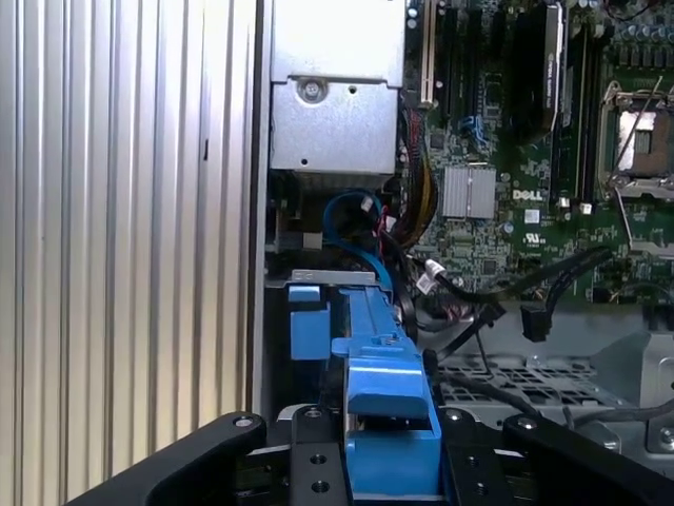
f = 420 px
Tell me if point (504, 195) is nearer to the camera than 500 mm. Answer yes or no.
yes
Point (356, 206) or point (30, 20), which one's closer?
point (356, 206)
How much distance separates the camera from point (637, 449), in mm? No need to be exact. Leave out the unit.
291
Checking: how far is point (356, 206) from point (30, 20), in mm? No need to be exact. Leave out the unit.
330
